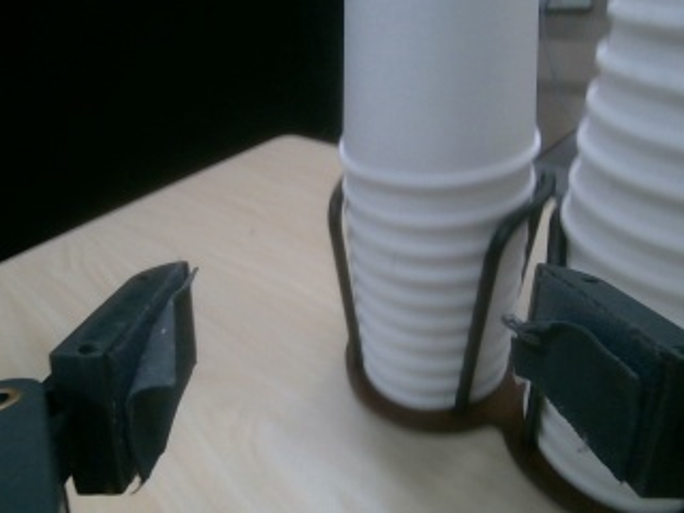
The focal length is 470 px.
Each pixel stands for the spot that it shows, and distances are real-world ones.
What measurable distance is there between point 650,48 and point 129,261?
1.453 ft

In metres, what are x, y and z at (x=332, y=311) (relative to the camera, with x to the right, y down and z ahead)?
(-0.008, 0.042, 0.359)

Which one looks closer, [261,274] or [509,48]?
[509,48]

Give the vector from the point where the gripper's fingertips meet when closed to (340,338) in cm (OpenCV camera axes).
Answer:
(-0.4, 5.2, 22.1)

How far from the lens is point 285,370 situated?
31.4 centimetres

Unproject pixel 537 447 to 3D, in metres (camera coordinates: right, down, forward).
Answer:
(0.098, 0.096, 0.237)

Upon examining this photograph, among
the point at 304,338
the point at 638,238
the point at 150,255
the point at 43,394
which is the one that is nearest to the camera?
the point at 43,394

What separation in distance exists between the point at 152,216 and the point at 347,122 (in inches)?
15.48

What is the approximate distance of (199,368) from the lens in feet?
1.060

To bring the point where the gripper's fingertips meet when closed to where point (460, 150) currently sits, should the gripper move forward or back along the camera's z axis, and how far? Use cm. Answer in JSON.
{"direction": "forward", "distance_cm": 6.7}

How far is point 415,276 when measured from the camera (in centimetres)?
20.4

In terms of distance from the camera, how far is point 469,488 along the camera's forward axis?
0.237m

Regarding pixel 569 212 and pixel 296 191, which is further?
pixel 296 191

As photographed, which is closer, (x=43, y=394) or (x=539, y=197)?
(x=43, y=394)

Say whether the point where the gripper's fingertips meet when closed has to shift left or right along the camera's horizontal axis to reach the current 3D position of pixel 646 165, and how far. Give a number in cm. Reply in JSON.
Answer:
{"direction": "right", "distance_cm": 8.1}

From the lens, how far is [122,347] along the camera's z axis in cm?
6.6

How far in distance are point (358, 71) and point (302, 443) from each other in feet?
0.661

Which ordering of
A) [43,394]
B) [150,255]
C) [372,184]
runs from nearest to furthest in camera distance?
1. [43,394]
2. [372,184]
3. [150,255]

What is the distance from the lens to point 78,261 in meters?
0.463

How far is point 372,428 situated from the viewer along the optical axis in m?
0.270

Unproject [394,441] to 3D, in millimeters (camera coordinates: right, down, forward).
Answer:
(29, 104, 262)

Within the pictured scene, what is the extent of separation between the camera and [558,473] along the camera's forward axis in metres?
0.229

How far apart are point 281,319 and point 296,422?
0.314ft

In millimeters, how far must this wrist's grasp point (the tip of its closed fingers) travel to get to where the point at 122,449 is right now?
62

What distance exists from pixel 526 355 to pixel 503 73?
4.75 inches

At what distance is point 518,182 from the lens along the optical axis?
0.648 ft

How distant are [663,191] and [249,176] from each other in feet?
1.676
